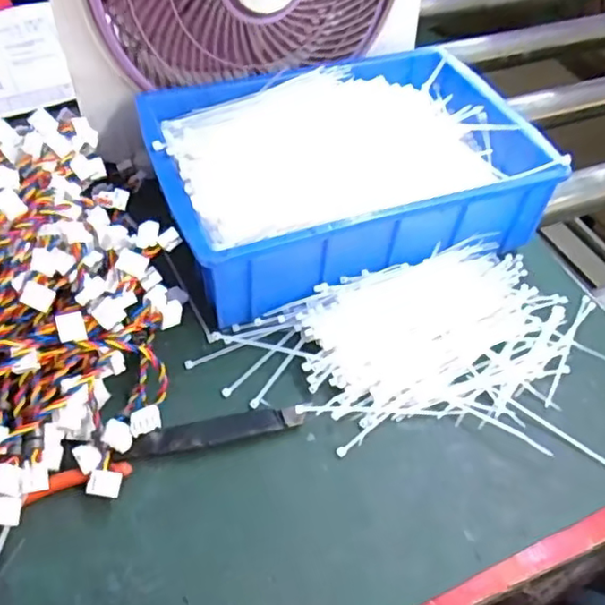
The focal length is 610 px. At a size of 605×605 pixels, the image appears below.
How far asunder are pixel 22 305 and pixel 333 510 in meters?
0.23

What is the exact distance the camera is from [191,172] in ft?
1.43

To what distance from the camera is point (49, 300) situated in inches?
14.56

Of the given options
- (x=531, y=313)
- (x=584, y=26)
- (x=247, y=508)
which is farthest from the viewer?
(x=584, y=26)

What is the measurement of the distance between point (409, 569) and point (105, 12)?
1.449ft

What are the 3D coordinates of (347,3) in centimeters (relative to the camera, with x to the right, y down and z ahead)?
(4.0, -26.2, 53.4)

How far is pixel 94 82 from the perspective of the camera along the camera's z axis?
0.50 m

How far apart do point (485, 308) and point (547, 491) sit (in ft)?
0.47

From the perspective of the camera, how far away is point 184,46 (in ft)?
1.61

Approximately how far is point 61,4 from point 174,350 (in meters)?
0.27

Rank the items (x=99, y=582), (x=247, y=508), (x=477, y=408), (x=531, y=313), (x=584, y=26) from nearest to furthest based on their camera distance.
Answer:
(x=99, y=582)
(x=247, y=508)
(x=477, y=408)
(x=531, y=313)
(x=584, y=26)

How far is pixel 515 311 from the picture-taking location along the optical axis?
469mm

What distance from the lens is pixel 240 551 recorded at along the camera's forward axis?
0.36 metres

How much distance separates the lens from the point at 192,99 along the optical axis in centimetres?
51.4

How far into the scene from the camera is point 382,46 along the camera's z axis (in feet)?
1.87

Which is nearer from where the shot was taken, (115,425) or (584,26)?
(115,425)

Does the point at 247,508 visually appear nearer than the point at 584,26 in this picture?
Yes

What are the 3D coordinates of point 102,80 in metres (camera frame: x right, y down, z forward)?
(-0.163, -0.181, 0.499)

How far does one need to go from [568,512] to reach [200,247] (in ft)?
0.94

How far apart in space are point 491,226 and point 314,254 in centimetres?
14.8

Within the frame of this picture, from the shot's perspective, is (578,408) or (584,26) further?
(584,26)

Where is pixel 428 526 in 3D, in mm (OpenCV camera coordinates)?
(77, 137, 372)

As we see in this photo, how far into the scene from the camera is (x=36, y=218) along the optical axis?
0.39 meters
